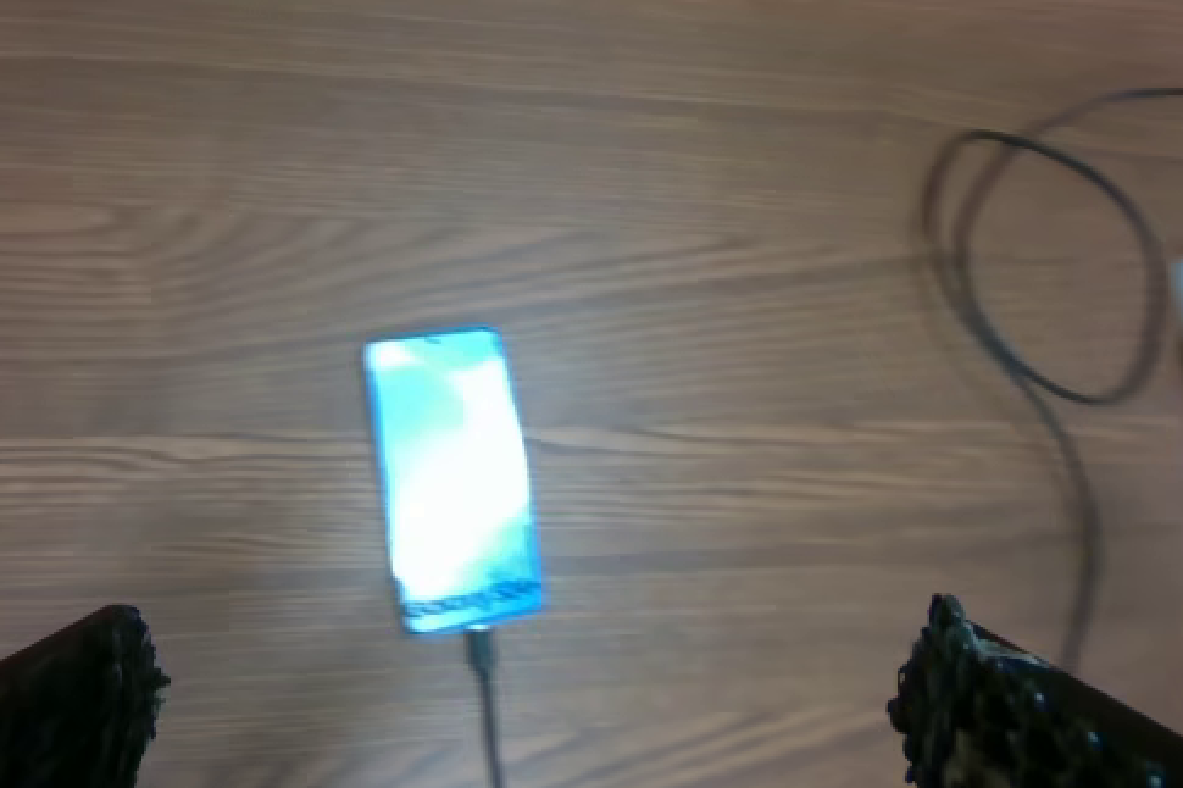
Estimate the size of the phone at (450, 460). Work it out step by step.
Physical size ~ 15.8 cm
Edges: (432, 332), (475, 626)
Apparent size = sqrt((475 - 432)**2 + (626 - 332)**2) = 297 px
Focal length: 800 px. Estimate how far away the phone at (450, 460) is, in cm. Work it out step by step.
Depth = focal length * physical size / apparent size = 800 * 15.8 / 297 = 42.6 cm
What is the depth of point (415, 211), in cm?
46.1
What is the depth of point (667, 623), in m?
0.446
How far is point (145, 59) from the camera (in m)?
0.442
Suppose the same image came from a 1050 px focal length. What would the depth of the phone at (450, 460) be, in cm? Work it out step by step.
Depth = focal length * physical size / apparent size = 1050 * 15.8 / 297 = 55.9 cm
